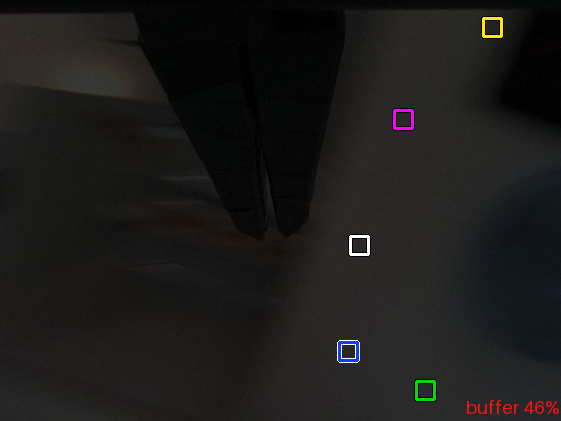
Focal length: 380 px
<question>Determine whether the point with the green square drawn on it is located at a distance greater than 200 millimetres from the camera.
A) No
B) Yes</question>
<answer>B)</answer>
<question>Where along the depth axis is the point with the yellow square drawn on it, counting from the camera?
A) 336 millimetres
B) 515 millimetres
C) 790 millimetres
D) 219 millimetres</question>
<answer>A)</answer>
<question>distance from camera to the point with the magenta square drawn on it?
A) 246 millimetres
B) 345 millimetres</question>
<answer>B)</answer>
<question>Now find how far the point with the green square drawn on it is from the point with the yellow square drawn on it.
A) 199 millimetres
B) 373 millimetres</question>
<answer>B)</answer>
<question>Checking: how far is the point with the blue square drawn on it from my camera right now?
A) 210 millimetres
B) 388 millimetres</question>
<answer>B)</answer>
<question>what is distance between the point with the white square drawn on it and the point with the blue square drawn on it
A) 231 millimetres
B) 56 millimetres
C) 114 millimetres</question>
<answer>C)</answer>
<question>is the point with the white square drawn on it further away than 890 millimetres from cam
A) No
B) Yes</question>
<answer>A)</answer>
